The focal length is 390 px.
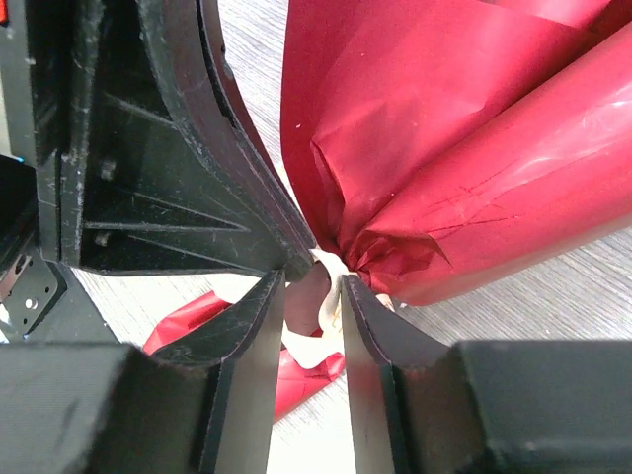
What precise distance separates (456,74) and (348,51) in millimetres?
49

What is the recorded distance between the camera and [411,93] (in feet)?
0.579

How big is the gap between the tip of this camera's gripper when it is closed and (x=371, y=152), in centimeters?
7.7

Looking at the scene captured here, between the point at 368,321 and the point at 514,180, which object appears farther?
the point at 514,180

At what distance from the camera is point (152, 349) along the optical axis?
0.256m

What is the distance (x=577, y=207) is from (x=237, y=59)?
294 millimetres

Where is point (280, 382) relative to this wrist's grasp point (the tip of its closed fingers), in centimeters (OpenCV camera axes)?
(-1.7, 6.0, 5.7)

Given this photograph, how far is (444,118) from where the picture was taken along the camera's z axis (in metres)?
0.176

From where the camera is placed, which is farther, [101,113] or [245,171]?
[245,171]

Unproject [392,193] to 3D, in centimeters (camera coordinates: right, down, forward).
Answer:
(3.8, -2.2, 19.4)

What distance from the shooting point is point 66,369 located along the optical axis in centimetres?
3.3

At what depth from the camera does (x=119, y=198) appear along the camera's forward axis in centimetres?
11.2

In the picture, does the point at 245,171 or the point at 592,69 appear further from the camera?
the point at 592,69

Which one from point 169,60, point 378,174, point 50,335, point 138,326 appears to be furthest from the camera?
point 50,335

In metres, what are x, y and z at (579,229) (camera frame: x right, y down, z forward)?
(0.102, -0.003, 0.149)

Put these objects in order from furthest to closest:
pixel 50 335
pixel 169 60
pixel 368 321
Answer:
1. pixel 50 335
2. pixel 368 321
3. pixel 169 60

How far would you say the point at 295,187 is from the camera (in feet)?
0.650

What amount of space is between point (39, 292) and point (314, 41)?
1.219 ft

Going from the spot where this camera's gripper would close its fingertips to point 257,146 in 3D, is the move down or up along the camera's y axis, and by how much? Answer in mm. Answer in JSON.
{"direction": "up", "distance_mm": 46}

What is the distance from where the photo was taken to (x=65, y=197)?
94 millimetres

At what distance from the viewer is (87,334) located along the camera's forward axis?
0.351 metres

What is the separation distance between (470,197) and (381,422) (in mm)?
118

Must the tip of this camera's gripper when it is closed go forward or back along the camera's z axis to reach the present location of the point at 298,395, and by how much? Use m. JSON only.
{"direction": "forward", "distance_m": 0.061}

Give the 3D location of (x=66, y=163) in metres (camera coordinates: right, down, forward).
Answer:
(-0.057, -0.017, 0.087)

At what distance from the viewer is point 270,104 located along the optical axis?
31.6 cm

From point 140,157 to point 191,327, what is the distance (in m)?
0.179
